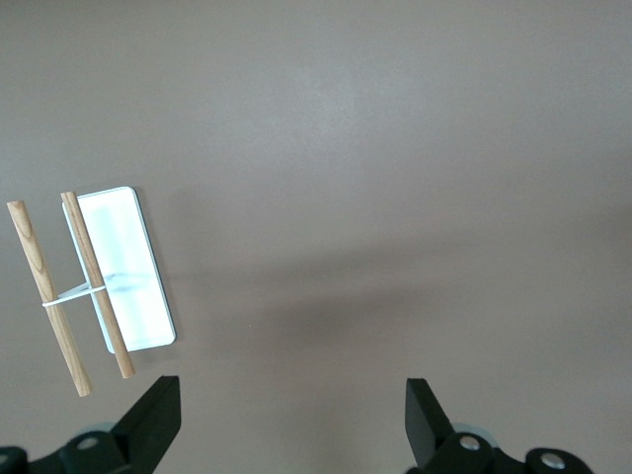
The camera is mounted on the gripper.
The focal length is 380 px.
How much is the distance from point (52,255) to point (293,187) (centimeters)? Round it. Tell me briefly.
A string stretched from point (52,255) to point (293,187) would measure 37cm.
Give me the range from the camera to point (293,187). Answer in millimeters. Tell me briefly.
The estimated depth of point (293,187) from the camera is 532mm.
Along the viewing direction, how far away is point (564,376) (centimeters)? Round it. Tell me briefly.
From the viewpoint of this photo, point (564,376) is 57cm away.
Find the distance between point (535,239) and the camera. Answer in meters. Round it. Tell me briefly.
In this image, the depth of point (535,239) is roughly 0.53m.
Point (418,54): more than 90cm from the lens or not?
no
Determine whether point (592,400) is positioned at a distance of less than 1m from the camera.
yes
